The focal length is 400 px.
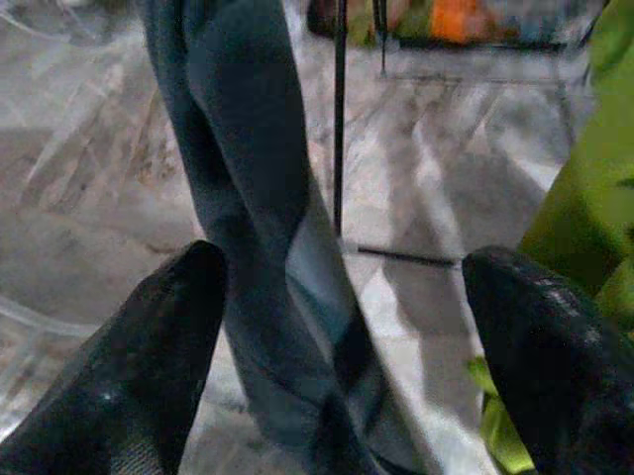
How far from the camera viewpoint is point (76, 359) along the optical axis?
6.0 cm

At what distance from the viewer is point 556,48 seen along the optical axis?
3.399 feet

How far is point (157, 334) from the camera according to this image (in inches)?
2.53

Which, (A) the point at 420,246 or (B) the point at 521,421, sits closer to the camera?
(B) the point at 521,421

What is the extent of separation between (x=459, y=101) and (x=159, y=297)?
1.09 meters

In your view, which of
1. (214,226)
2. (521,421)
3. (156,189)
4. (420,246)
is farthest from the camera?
(156,189)

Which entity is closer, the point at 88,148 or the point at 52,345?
the point at 52,345

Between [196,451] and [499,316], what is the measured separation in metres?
0.76

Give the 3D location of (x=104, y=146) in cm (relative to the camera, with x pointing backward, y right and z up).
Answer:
(-110.9, -58.7, 23.7)

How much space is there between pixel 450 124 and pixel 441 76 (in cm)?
17.6

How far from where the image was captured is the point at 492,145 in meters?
0.94

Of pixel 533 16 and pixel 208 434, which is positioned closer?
pixel 208 434

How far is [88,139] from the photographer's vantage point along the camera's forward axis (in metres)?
1.13

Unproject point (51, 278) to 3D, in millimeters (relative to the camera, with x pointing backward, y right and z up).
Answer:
(-914, -606, -104)

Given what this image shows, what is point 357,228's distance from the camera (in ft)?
2.88

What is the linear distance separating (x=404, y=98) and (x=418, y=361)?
2.224ft

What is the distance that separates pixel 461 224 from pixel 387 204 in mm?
161

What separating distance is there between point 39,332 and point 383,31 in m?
1.12

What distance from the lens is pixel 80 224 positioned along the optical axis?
3.219ft

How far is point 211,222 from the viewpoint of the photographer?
10.7cm

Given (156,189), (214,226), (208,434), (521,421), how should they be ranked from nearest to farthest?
1. (521,421)
2. (214,226)
3. (208,434)
4. (156,189)

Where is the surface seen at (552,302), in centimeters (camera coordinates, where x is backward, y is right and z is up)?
(-6.8, 4.0, -1.2)

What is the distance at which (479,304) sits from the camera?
3.53 inches
